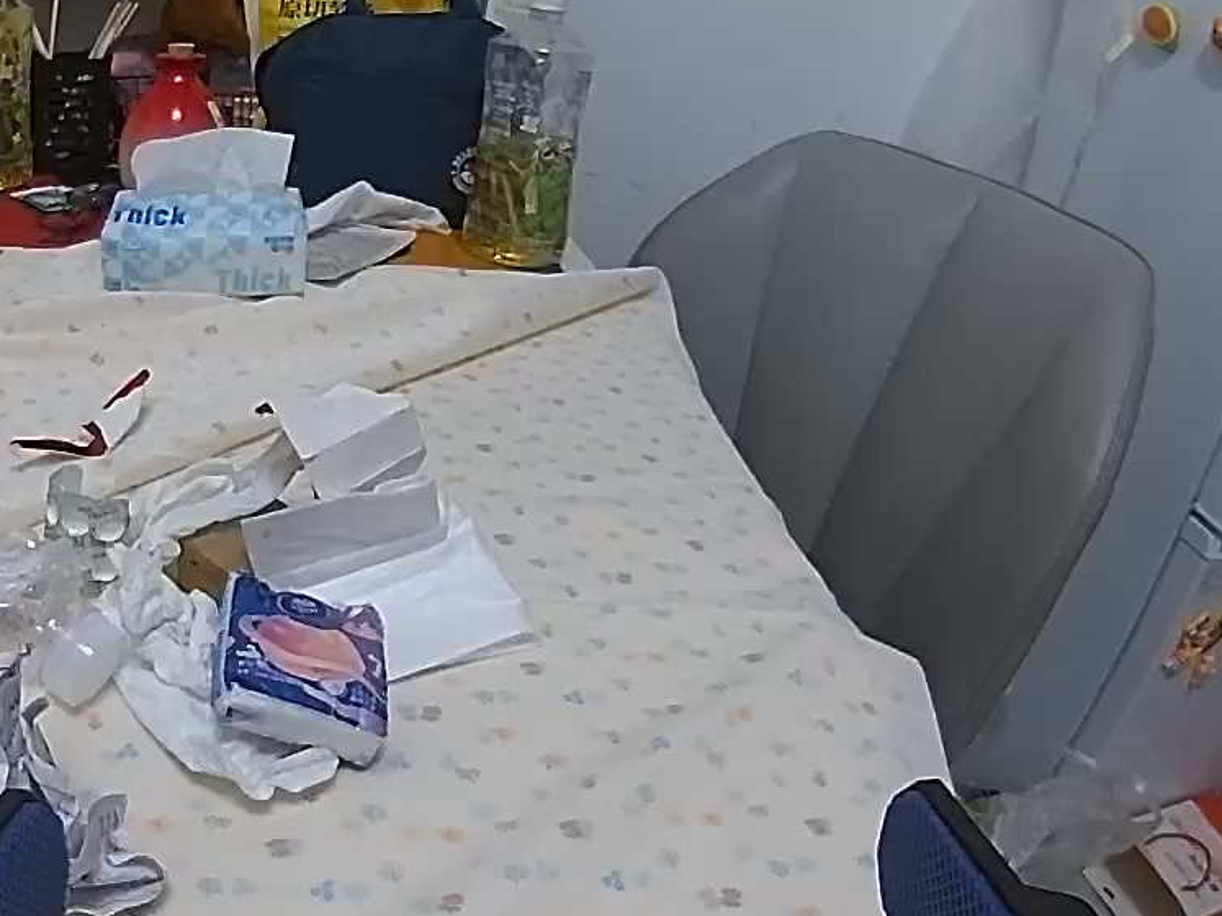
1. Is the tissue pack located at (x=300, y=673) less than 0.1 meters wide from edge to edge? Write 1 for yes and 0 for no.
1
2. Answer farther or closer: relative to the camera, which way must the tissue pack move to reach the tissue box located at (x=236, y=244)?
farther
3. I need the image direction: is the tissue box located at (x=236, y=244) up or down from the tissue pack in this shot?
up
